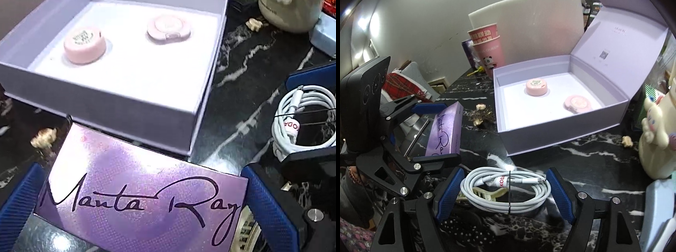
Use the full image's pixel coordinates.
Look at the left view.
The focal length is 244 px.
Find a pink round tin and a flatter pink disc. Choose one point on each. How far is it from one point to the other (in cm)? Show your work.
Pink round tin: at (84, 44), depth ≈ 26.8 cm
Flatter pink disc: at (167, 28), depth ≈ 29.2 cm
Offset across the image ≈ 10.1 cm
Depth offset = 29.2 − 26.8 = 2.4 cm
Total distance = √(offset across the image² + depth offset²) = √(10.1² + 2.4²) = 10.4 cm
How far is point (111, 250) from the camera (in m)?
0.086
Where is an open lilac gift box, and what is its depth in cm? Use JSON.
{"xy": [116, 98], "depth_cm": 17.8}
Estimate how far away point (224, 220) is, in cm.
9.0
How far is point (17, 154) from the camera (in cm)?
21.3
